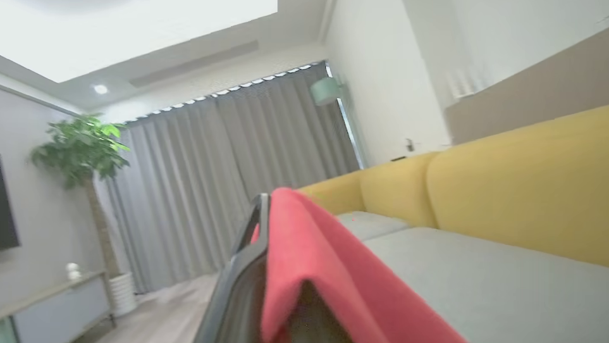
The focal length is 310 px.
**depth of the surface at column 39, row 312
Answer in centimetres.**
167.4 cm

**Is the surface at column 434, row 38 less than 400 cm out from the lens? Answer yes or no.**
Yes

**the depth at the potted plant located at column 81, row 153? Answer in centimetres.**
261.5 cm

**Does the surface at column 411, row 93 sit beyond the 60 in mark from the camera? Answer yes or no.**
Yes

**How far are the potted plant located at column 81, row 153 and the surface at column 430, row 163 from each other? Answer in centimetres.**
284.3 cm

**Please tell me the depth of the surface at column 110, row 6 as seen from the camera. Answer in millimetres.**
2171 mm

